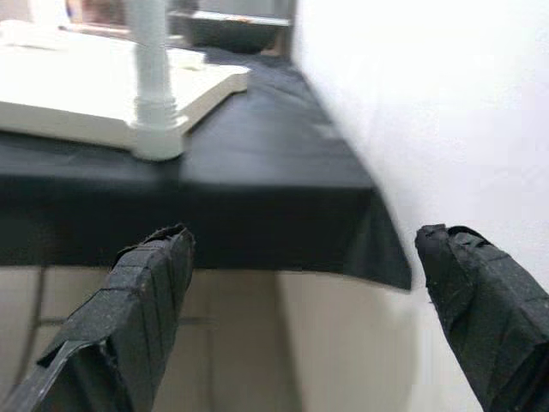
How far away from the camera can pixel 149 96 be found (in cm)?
34.9

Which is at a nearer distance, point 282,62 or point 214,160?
point 214,160

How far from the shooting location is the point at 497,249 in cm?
8.1

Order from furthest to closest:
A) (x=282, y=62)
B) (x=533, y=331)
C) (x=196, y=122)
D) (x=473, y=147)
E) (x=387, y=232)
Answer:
(x=282, y=62), (x=196, y=122), (x=387, y=232), (x=473, y=147), (x=533, y=331)

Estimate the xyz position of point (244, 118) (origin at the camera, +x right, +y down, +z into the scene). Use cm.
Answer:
(-4.7, -12.8, 52.5)

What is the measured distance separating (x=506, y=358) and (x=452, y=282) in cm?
2.1

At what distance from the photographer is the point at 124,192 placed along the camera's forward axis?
330mm

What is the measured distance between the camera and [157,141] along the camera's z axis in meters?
0.36

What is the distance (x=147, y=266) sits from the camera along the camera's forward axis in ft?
0.25

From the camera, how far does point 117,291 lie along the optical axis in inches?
2.72

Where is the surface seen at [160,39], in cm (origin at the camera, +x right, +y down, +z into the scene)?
(-11.1, -15.6, 33.3)

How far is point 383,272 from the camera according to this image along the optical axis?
1.091 ft

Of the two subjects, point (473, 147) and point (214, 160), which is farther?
point (214, 160)

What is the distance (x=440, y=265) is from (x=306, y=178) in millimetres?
283

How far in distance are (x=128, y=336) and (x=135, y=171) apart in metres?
0.31

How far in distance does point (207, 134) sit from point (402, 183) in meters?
0.26

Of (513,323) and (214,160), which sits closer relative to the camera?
(513,323)

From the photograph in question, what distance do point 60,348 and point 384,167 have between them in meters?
0.33

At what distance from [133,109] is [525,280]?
382mm

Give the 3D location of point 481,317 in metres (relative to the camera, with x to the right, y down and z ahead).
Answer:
(0.045, 0.025, 0.075)

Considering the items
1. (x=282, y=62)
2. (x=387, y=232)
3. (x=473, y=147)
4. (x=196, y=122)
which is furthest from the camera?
(x=282, y=62)

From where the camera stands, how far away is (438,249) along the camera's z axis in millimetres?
91

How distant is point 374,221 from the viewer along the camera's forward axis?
0.35 m
